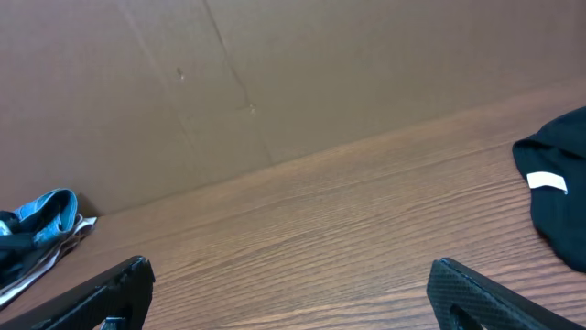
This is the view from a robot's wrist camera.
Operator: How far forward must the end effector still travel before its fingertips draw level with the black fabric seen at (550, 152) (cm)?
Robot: 27.6 cm more.
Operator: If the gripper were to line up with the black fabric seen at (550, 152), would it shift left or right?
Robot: My answer: right.
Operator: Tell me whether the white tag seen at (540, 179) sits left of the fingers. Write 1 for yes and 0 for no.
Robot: 0
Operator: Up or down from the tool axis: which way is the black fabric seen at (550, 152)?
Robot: Move the gripper down.
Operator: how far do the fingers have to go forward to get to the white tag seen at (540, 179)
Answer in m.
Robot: The white tag seen at (540, 179): 0.236 m.
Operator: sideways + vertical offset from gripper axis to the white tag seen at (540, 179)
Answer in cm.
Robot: Move the gripper 29.2 cm to the right and 8.8 cm down.
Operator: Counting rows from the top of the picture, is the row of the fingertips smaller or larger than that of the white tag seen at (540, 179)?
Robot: The row number is larger for the fingertips.
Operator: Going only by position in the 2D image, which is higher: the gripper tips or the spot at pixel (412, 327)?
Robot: The gripper tips are higher in the 2D image.
